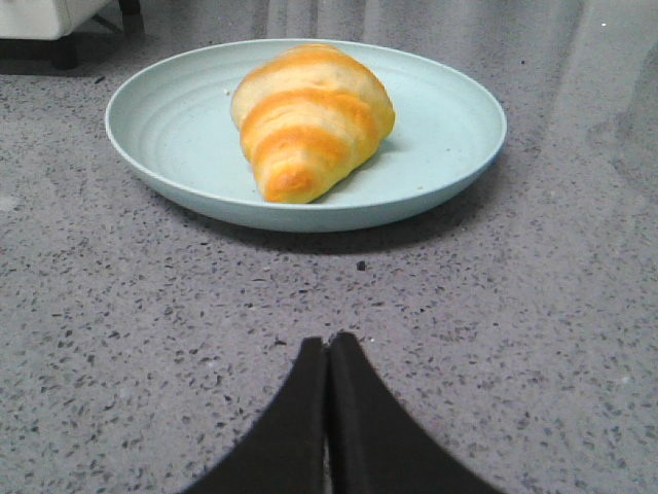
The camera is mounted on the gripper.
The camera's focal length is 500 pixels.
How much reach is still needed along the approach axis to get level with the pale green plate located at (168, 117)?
around 19.3 cm

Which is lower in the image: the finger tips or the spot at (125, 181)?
the finger tips

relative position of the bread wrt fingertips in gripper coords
left: 0.8 cm, up: 4.3 cm, forward: 13.5 cm

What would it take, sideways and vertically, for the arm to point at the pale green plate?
left: 9.1 cm, up: 3.3 cm

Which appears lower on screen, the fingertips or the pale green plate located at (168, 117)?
the fingertips

